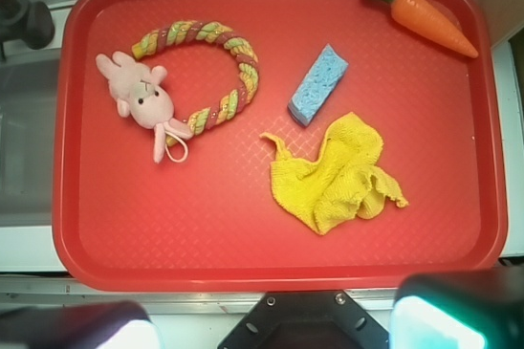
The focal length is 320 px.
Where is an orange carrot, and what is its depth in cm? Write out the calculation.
Pixel: (425, 15)
Endpoints: (415, 31), (430, 4)
Size in pixels = sqrt((430 - 415)^2 + (31 - 4)^2) = 31 px
True size: about 2.9 cm
Depth = focal length * true size / size in pixels = 320 * 2.9 / 31 = 29.9 cm
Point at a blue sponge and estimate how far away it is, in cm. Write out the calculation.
Pixel: (319, 82)
Endpoints: (294, 119), (338, 55)
Size in pixels = sqrt((338 - 294)^2 + (119 - 55)^2) = 78 px
True size: about 6.8 cm
Depth = focal length * true size / size in pixels = 320 * 6.8 / 78 = 27.9 cm
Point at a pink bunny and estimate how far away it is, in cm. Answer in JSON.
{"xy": [143, 98], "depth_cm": 24.5}
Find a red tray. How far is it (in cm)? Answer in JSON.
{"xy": [277, 252], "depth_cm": 27.9}
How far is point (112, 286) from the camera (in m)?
0.266
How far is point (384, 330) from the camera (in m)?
0.264
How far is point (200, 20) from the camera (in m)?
0.292
